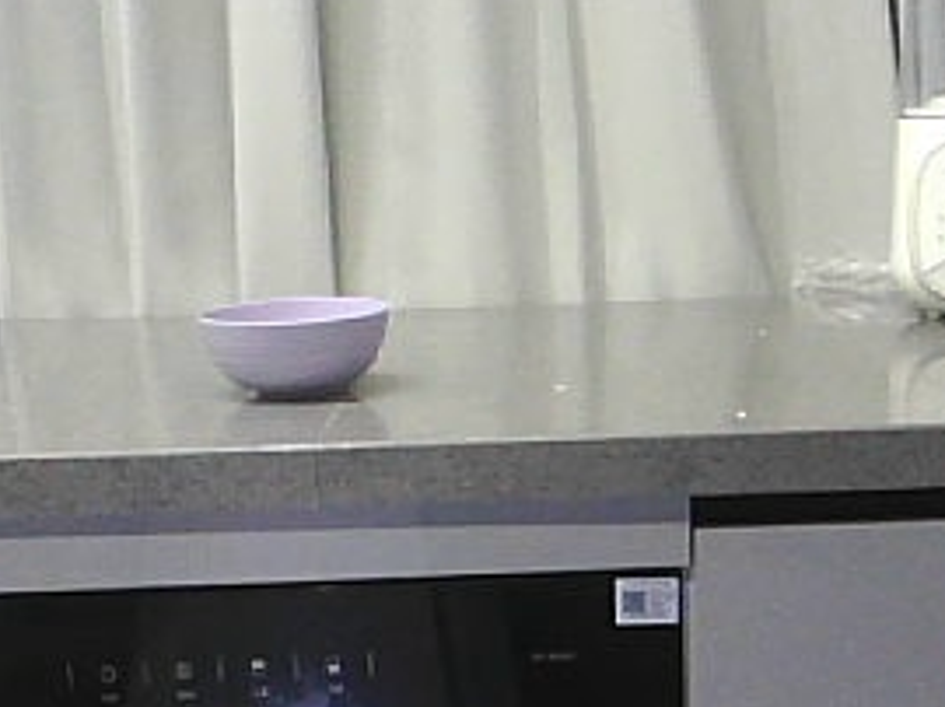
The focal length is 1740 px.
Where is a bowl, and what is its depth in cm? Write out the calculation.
Position in the image: (288, 344)
Edge pixels: (208, 348), (379, 348)
Span in the image = 379 - 208 = 171 px
Real span: about 11.4 cm
Depth = focal length * real span / span in the image = 1740 * 11.4 / 171 = 116.0 cm
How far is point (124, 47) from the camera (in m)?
1.594
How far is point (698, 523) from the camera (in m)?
1.073
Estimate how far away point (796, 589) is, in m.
1.076
